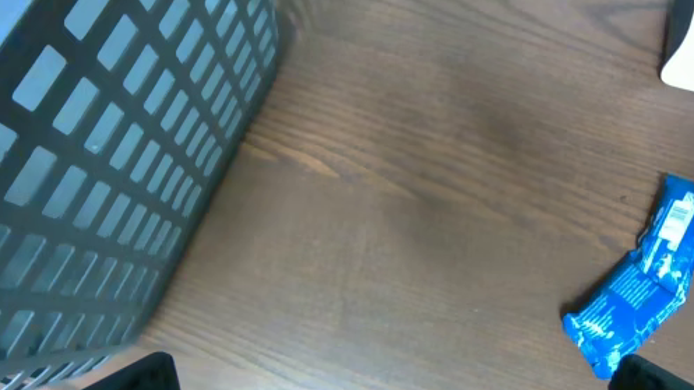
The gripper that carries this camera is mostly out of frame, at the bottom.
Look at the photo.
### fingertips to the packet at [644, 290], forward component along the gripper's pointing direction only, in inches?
9.3 inches ahead.

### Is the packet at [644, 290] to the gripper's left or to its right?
Hmm, right.

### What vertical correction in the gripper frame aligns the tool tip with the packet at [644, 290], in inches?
Move the gripper 5.6 inches down.

